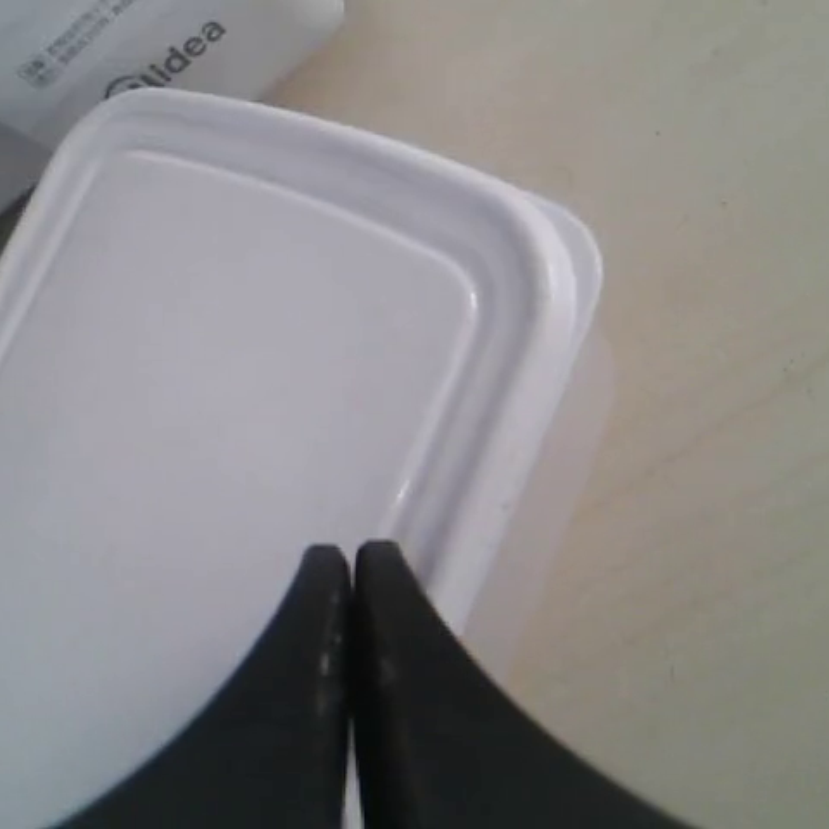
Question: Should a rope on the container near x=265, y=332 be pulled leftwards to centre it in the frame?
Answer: no

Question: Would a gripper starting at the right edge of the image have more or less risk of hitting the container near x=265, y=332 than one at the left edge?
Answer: less

